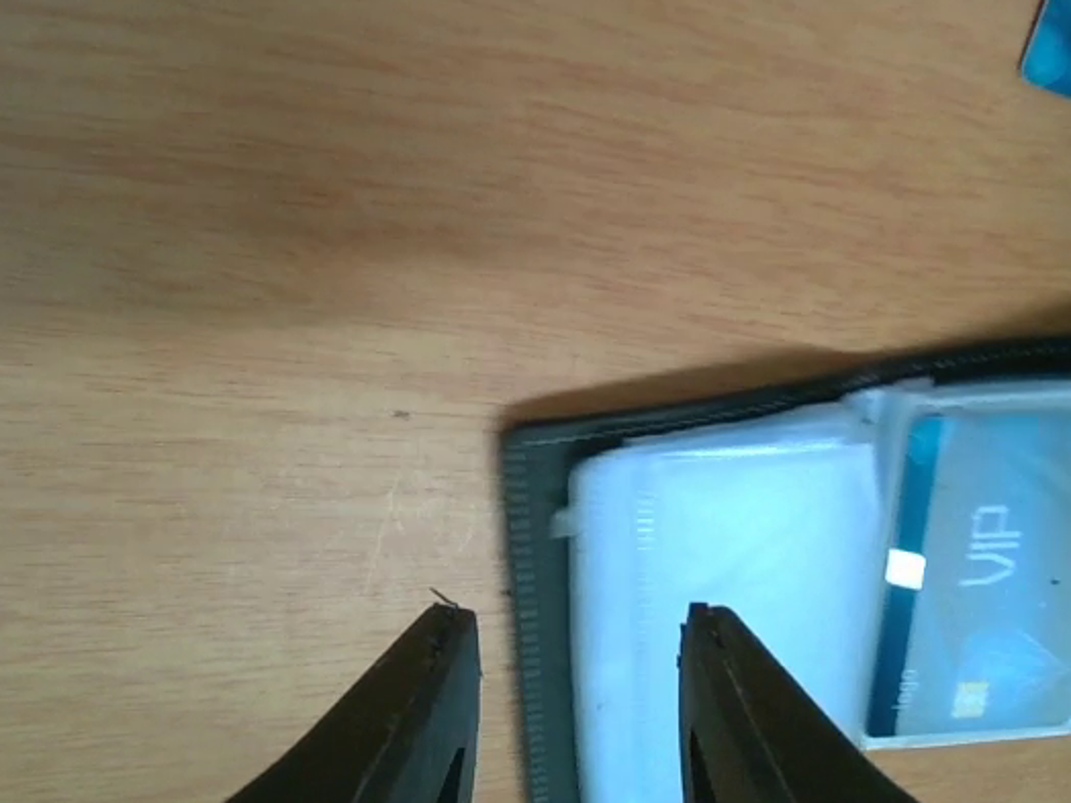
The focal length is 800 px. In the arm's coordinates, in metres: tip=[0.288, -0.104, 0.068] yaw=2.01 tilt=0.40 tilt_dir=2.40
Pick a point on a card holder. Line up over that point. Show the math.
Card holder: pixel (542, 454)
Going straight down, the gripper lands at: (465, 458)
Offset right in the picture ~ 0.014 m
Offset up in the picture ~ -0.001 m
Picture right, in the arm's axes = (cos(yaw), sin(yaw)) = (cos(2.01), sin(2.01)) = (-0.425, 0.905)
Picture up, in the arm's axes = (-sin(yaw), cos(yaw)) = (-0.905, -0.425)
Move = offset right * picture right + offset up * picture up = 0.014 * (-0.425, 0.905) + (-0.001) * (-0.905, -0.425) = (-0.005, 0.013) m
New position = tip + move = (0.288, -0.104) + (-0.005, 0.013) = (0.283, -0.091) m
Distance to move = sqrt((-0.005)**2 + 0.013**2) = 0.014 m
Lined up before moving (within 0.02 m)? 0.014 < 0.02, so yes
